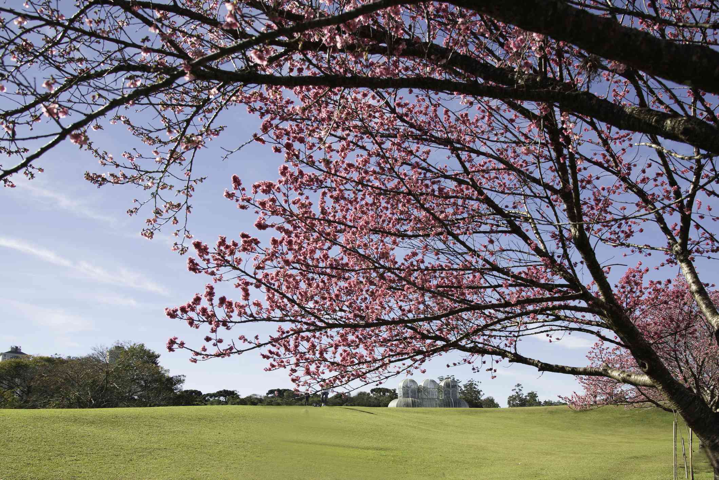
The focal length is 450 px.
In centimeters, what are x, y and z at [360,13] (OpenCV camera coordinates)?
(0, -134, 265)

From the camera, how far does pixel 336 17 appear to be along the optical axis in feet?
8.76

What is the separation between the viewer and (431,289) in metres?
7.21

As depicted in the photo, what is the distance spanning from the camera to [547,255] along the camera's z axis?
22.8ft

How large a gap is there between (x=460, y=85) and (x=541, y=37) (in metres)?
0.82

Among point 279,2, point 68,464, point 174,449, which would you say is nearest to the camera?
point 279,2

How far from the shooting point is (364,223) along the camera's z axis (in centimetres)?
720

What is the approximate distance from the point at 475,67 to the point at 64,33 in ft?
13.3

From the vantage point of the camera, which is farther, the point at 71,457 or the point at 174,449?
the point at 174,449

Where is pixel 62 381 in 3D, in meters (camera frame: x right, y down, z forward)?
(-22.23, 10.61, 33.44)

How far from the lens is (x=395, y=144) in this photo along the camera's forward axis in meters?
6.82

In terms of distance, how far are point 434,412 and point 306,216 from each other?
1519 inches

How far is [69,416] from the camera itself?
17.0 metres

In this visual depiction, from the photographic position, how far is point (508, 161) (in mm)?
6785

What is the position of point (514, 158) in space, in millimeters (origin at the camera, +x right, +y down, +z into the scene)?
(2625, -1376, 7586)

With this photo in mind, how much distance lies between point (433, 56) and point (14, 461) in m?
13.5

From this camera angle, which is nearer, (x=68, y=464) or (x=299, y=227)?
(x=299, y=227)

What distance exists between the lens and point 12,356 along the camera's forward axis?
2975 inches

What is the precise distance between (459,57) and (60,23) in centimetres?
331

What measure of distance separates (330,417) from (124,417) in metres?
12.1

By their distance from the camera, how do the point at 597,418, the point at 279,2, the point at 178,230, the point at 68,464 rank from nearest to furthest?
1. the point at 279,2
2. the point at 178,230
3. the point at 68,464
4. the point at 597,418

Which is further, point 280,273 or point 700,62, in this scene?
point 280,273

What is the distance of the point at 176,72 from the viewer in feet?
10.3
